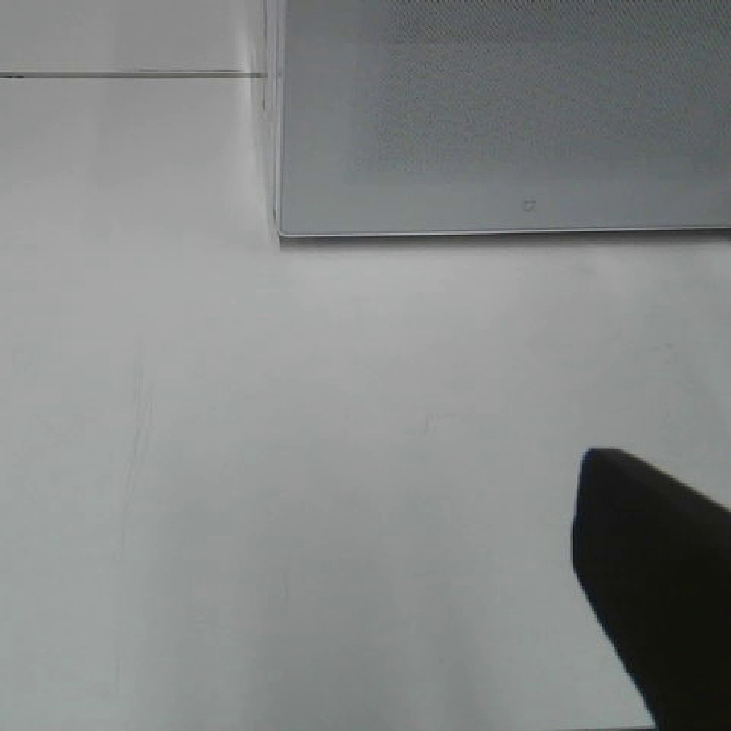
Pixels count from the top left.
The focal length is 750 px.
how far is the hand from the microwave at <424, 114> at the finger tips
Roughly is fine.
38 cm away.

